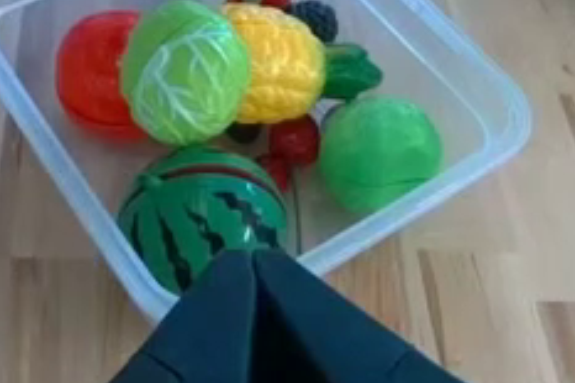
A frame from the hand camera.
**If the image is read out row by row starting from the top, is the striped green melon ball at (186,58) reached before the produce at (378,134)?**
yes

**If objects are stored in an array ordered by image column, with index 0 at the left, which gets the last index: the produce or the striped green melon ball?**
the produce

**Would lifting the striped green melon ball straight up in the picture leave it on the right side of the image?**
no

